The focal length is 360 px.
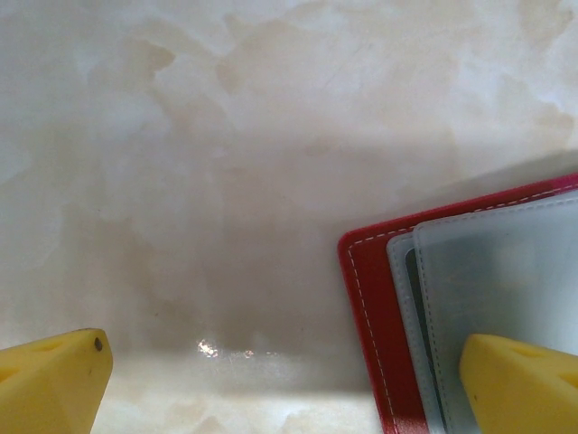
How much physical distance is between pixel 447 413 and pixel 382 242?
5.4 centimetres

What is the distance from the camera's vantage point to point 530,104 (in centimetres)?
9.2

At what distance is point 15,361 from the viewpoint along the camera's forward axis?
0.07 m

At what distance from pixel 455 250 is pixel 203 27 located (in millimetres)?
89

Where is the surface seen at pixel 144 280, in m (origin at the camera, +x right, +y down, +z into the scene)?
(-0.040, 0.018, 0.103)

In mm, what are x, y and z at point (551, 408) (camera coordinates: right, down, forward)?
(50, 35, 65)

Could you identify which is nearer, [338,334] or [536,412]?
[536,412]

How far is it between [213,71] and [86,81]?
35 mm

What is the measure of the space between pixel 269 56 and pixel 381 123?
0.03 meters

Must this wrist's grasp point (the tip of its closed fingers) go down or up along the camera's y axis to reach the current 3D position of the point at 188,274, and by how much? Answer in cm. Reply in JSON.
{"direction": "up", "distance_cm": 1.9}

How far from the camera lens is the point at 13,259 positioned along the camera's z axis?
0.10 meters

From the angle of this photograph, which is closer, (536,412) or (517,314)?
(536,412)

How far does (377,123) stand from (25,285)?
11.2 cm

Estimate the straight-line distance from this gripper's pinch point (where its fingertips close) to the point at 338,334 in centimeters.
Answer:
1.8

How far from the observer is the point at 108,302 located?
0.343 feet

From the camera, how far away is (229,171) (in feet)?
0.32

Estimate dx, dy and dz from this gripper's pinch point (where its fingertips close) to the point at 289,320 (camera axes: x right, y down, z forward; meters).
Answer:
(0.001, -0.005, 0.009)

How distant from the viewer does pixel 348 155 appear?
9.6cm

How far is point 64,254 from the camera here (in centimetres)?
10.3

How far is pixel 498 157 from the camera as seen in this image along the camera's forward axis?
0.310 feet

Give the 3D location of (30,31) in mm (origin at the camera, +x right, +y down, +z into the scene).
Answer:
(-68, -51, 95)

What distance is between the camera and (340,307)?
4.01 inches

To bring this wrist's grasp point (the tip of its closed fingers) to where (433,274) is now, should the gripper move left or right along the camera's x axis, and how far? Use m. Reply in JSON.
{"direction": "right", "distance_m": 0.040}

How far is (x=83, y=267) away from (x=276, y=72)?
78 millimetres
